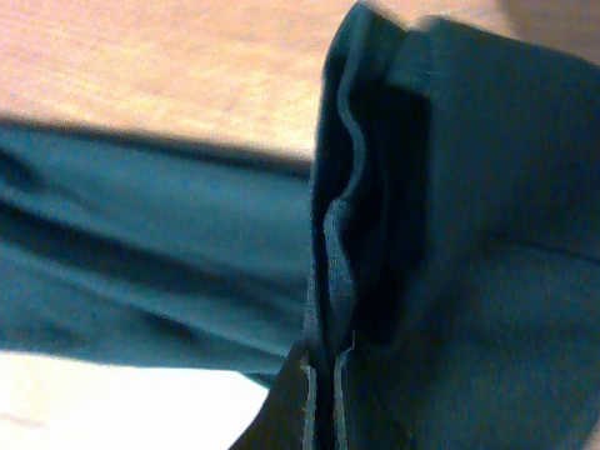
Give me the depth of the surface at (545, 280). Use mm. Approximately 176mm.
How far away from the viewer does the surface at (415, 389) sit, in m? Approximately 0.197m.
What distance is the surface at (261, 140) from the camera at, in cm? Approximately 22.3cm.
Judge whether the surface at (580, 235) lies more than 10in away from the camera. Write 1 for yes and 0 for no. 0
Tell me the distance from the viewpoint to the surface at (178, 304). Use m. Approximately 0.246m.
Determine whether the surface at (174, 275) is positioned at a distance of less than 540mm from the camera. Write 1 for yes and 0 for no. 1
